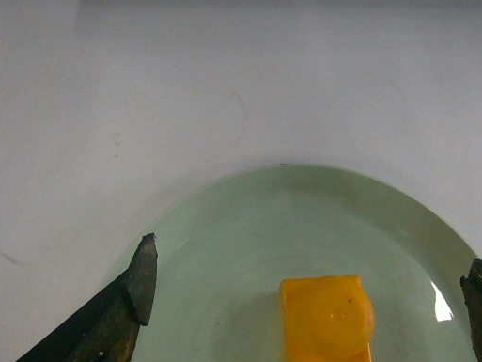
Operator: How far is the pale green translucent round plate seen at (247, 232) from the end effector fingertips? Use centimeters. No need to be exact.
Robot: The Euclidean distance from the gripper fingertips to the pale green translucent round plate seen at (247, 232) is 9 centimeters.
Operator: Estimate the vertical offset, in the gripper's frame, from the end-effector axis to the orange-yellow two-stud plastic brick seen at (331, 345). Use centimeters. No need to be exact.
Robot: The TCP, moving up or down in the tool frame to center on the orange-yellow two-stud plastic brick seen at (331, 345), needs to go 3 centimeters down.
Operator: teleop check: sideways distance from claw to the orange-yellow two-stud plastic brick seen at (331, 345)? Use centimeters. No need to be exact.
Robot: For the fingers to line up with the orange-yellow two-stud plastic brick seen at (331, 345), the hand should shift 1 centimeter right.
